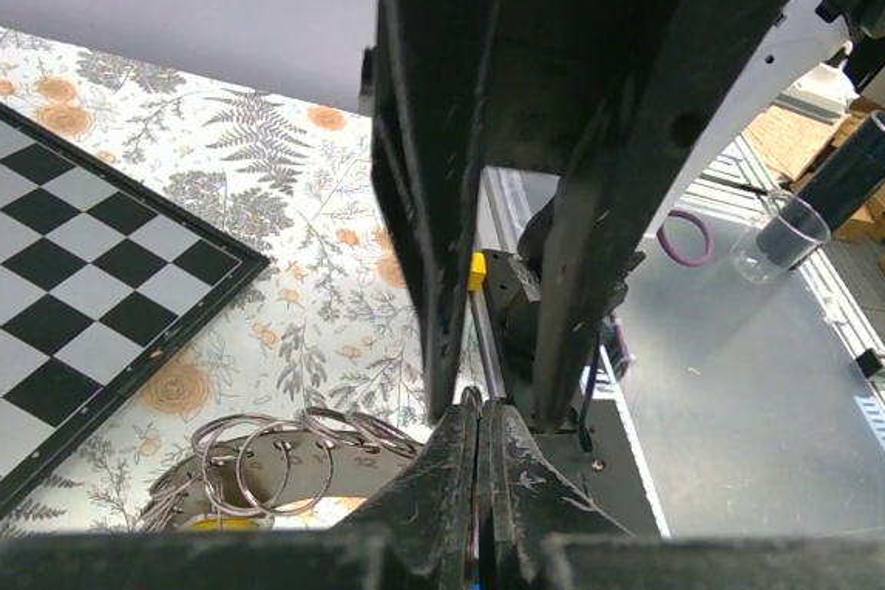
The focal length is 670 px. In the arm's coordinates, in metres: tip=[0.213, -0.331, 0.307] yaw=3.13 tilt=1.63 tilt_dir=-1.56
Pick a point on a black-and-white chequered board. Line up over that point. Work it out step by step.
Black-and-white chequered board: pixel (31, 278)
Going straight down, the gripper lands: below the image
Offset right in the image ≈ -0.218 m
Offset up in the image ≈ 0.230 m
Image right, in the arm's axes = (cos(yaw), sin(yaw)) = (cos(3.13), sin(3.13)) = (-1.000, 0.012)
Image up, in the arm's axes = (-sin(yaw), cos(yaw)) = (-0.012, -1.000)
Move = offset right × image right + offset up × image up = -0.218 × (-1.000, 0.012) + 0.230 × (-0.012, -1.000) = (0.215, -0.233) m
Target = tip + move = (0.213, -0.331) + (0.215, -0.233) = (0.428, -0.564) m
Length of the move = √(0.215² + (-0.233)²) = 0.317 m
Lined up before the move (within 0.02 m)? 0.317 ≥ 0.02, so no
